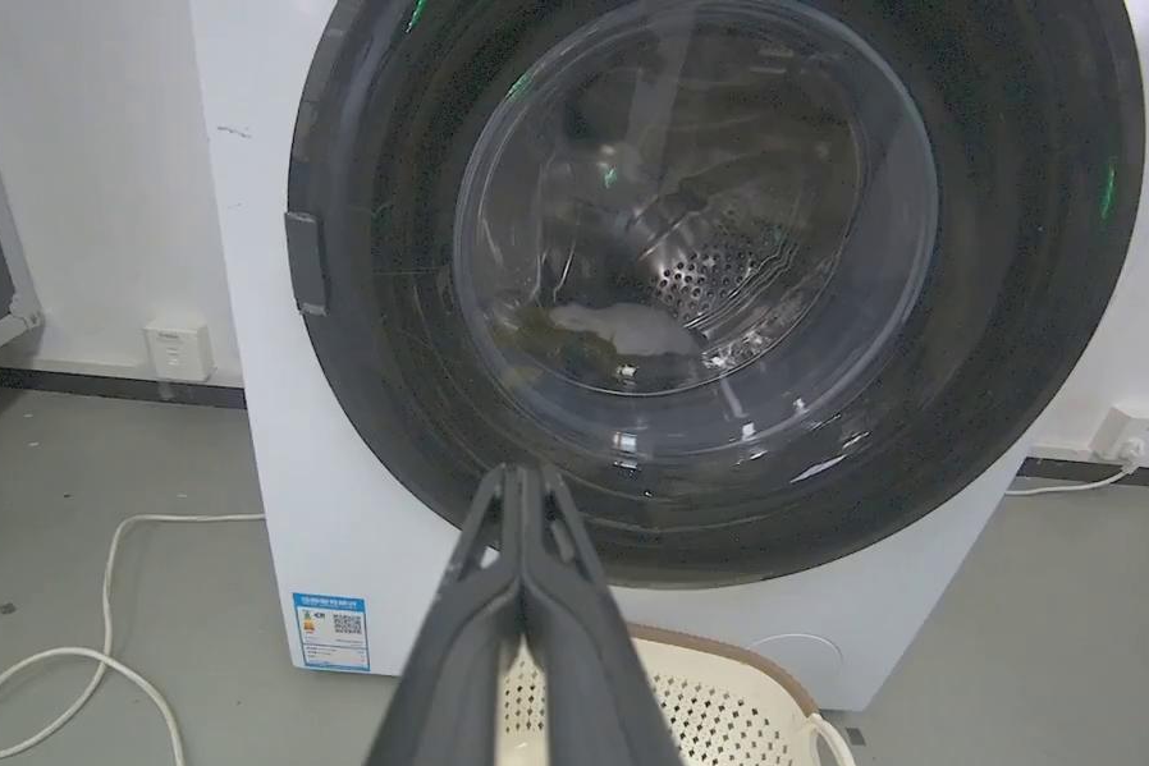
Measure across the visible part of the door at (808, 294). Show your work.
Actual size ≈ 49.2 cm
Edge pixels: (294, 294), (1111, 294)
Apparent size = 1111 - 294 = 817 px
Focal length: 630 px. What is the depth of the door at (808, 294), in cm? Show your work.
Depth = focal length * actual size / apparent size = 630 * 49.2 / 817 = 37.9 cm
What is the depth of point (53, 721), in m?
0.62
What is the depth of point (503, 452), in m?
0.46
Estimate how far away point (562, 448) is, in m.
0.48
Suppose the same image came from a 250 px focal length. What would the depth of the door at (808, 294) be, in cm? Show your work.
Depth = focal length * actual size / apparent size = 250 * 49.2 / 817 = 15.1 cm
